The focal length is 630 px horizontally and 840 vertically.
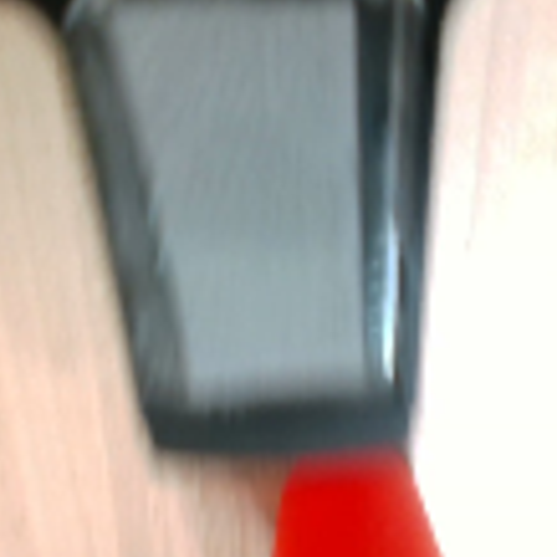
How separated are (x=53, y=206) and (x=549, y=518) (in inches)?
7.83

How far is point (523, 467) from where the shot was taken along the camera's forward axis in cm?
23.5

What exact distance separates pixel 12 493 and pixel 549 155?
21.6 centimetres

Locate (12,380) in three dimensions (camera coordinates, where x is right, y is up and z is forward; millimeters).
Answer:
(-98, -28, 233)

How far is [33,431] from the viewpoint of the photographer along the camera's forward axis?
0.241 meters

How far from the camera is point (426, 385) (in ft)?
0.732

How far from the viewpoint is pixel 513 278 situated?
0.684 ft

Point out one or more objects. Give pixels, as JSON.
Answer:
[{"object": "red cup", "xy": [355, 534]}, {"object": "basket", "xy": [252, 206]}]

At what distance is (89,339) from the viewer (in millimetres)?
225

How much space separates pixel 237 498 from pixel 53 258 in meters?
0.098

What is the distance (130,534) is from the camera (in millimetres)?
257

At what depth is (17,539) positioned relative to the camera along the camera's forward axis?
0.260m

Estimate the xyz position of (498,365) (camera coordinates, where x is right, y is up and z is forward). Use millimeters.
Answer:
(76, -22, 220)

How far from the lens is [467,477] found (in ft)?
0.778
